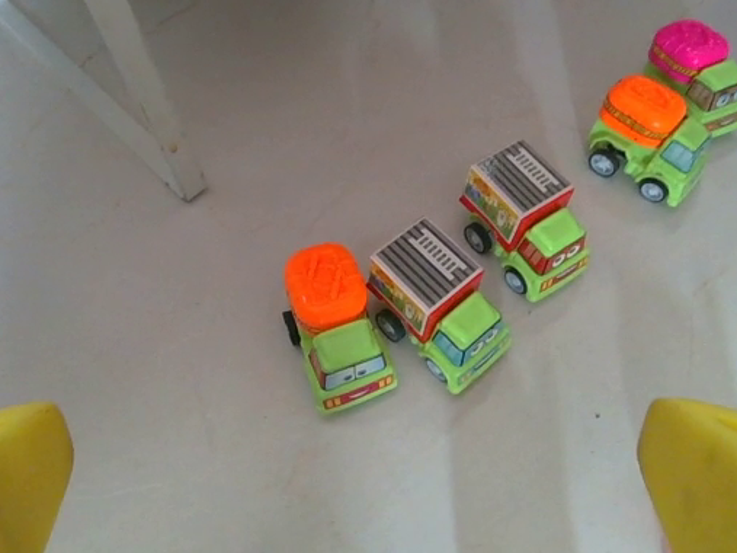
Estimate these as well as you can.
jaw tip to the white shelf leg @ (x=141, y=73) distance (meters)	0.15
